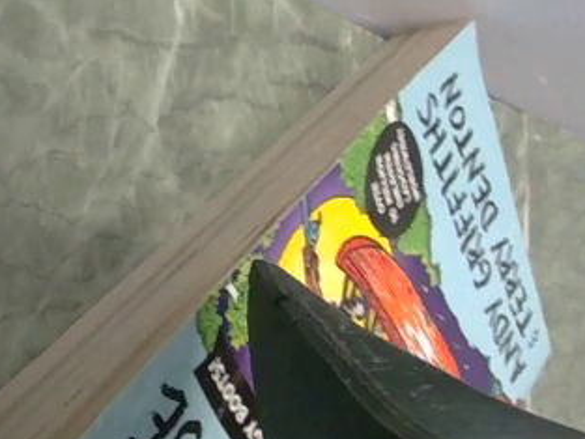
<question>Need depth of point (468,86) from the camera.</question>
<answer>The camera is 26.1 centimetres from point (468,86).</answer>
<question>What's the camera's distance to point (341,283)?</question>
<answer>It's roughly 21.2 centimetres from the lens.</answer>
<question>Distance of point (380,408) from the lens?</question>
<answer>8.5 centimetres.</answer>
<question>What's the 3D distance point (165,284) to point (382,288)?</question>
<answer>Roughly 6.9 centimetres.</answer>
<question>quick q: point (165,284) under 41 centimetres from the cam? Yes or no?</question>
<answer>Yes</answer>
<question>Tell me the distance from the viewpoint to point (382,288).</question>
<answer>I'd estimate 22.6 centimetres.</answer>
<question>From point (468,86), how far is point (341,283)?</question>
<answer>Estimated: 8.5 centimetres.</answer>
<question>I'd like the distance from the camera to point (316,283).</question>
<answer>The camera is 20.4 centimetres from point (316,283).</answer>
